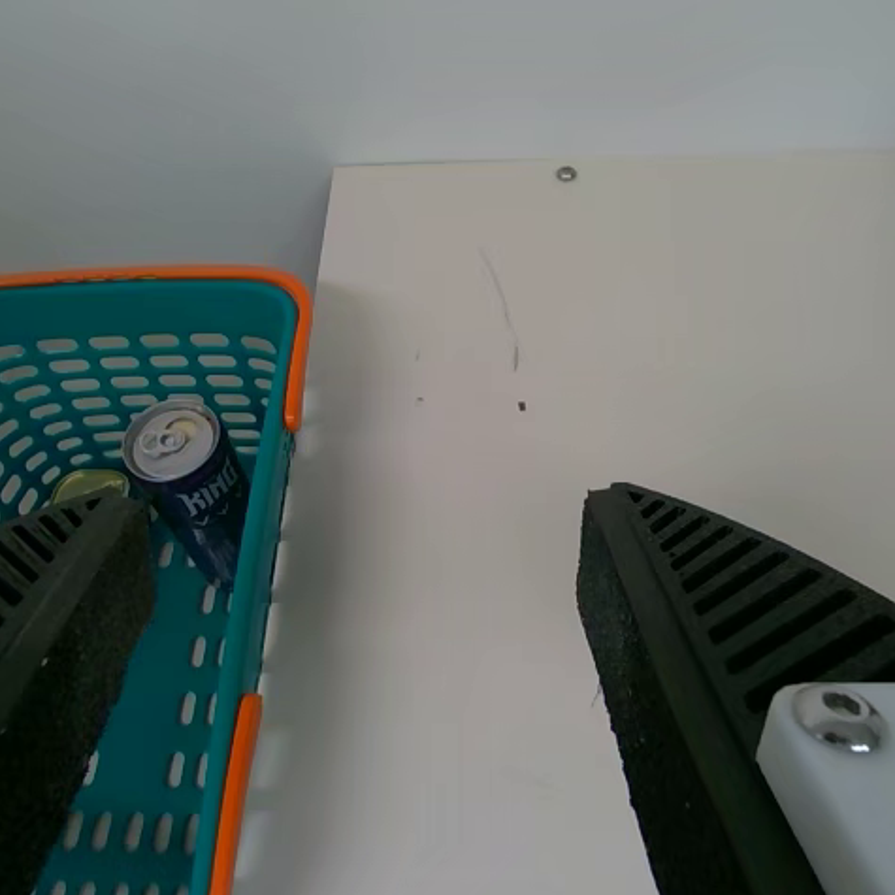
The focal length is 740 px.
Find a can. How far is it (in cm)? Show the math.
Position in the image: (181, 460)
Edges: (162, 514), (237, 460)
Apparent size = sqrt((237 - 162)^2 + (514 - 460)^2) = 92 px
Physical size ≈ 5.2 cm
Depth = focal length * physical size / apparent size = 740 * 5.2 / 92 = 41.8 cm
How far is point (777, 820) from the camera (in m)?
0.065
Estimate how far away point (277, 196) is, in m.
0.570
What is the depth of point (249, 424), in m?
0.525
